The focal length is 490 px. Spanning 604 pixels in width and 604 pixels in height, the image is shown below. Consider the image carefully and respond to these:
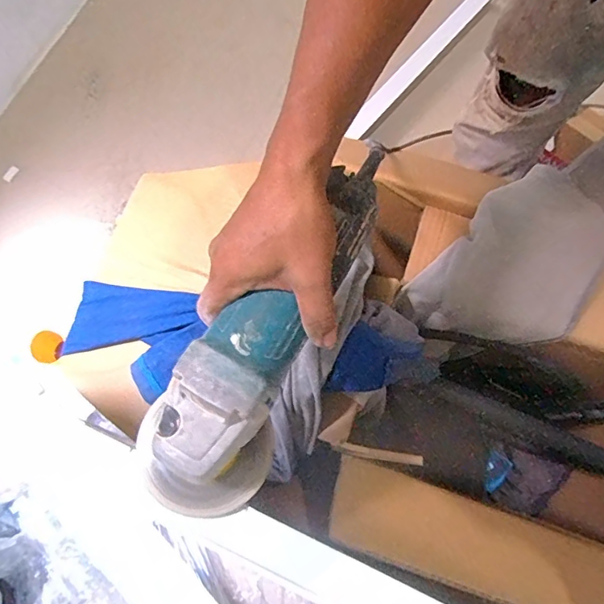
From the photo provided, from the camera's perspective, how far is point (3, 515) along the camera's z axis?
2.860 feet

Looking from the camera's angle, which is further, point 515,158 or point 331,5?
point 515,158

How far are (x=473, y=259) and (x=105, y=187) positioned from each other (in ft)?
2.584

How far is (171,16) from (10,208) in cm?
63.3

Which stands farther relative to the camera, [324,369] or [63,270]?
[63,270]

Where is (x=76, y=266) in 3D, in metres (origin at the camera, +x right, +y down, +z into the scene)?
(-0.463, -0.073, 1.004)

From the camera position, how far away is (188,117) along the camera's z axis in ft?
3.602

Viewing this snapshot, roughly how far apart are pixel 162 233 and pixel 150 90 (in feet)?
2.198

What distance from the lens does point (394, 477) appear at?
535 millimetres

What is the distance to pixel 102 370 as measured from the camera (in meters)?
0.565

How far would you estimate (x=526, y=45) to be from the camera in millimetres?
580

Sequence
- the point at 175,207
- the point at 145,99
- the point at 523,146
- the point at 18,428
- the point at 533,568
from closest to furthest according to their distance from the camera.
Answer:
1. the point at 533,568
2. the point at 175,207
3. the point at 523,146
4. the point at 18,428
5. the point at 145,99

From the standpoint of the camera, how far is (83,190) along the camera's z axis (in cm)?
103.3

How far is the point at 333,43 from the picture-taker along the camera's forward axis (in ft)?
0.977

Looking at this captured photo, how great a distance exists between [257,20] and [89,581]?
149.9 centimetres

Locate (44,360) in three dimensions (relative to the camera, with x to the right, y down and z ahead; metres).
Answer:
(-0.464, 0.105, 0.884)

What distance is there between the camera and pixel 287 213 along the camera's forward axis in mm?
305

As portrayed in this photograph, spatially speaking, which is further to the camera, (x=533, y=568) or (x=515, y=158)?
(x=515, y=158)

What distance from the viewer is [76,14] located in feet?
3.722

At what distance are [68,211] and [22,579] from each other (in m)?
0.689

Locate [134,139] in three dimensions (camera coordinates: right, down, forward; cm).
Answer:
(-36.2, -35.0, 105.6)

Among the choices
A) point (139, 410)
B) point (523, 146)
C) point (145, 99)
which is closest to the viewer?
point (139, 410)

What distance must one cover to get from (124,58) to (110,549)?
3.394 ft
